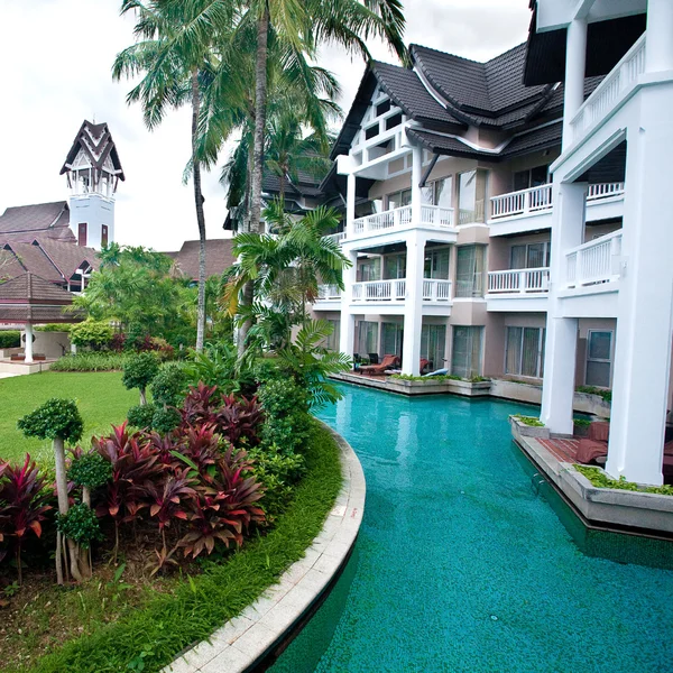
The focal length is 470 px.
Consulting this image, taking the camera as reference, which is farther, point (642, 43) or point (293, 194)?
point (293, 194)

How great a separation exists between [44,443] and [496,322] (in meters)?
14.2

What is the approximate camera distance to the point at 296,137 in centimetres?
2252

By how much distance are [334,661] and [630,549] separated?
13.8 feet

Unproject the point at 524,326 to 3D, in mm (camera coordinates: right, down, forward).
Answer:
(6593, -335, 16391)

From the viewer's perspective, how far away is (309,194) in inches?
990

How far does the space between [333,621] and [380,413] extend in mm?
9185

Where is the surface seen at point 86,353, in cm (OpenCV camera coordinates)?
(-1108, 77, 2073)

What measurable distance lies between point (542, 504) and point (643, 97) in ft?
19.4

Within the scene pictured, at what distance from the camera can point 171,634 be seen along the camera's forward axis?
333cm

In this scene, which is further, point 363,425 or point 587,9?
point 363,425

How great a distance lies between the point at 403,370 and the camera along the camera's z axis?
56.1 feet

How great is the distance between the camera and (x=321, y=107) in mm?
16766

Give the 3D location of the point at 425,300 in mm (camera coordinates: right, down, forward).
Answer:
(3281, -1341, 17188)

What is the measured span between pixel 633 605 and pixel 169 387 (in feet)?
20.5

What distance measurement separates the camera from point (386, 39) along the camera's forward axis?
40.8 feet

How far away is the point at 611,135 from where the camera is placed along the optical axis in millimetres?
7230

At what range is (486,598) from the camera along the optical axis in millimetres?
4641

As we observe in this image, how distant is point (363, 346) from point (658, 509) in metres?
18.0

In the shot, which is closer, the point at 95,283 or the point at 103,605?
the point at 103,605

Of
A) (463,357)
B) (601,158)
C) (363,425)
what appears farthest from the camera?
(463,357)

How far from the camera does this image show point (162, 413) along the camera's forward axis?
562cm

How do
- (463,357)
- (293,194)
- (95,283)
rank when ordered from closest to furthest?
(463,357)
(95,283)
(293,194)
